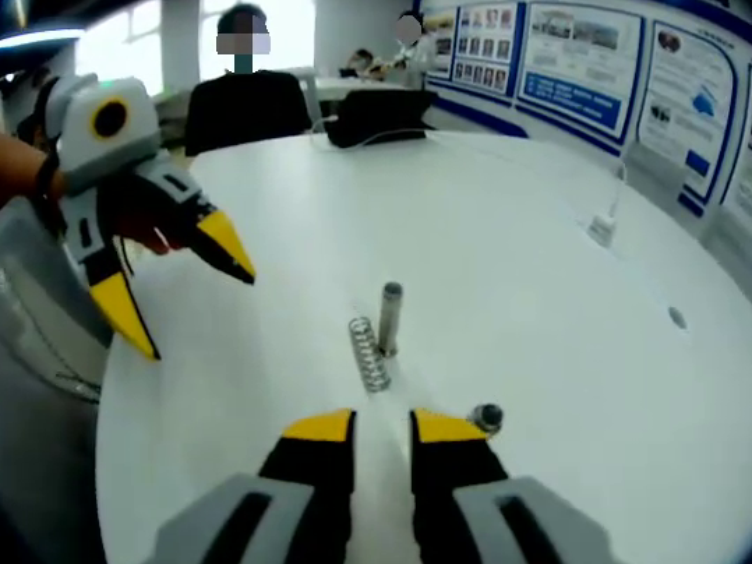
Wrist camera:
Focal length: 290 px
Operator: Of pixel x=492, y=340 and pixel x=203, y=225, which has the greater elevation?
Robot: Pixel x=203, y=225.
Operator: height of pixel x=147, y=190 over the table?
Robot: 10.9 cm.
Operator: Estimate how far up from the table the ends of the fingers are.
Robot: 4.1 cm.
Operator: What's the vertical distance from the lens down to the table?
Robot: 16.9 cm.
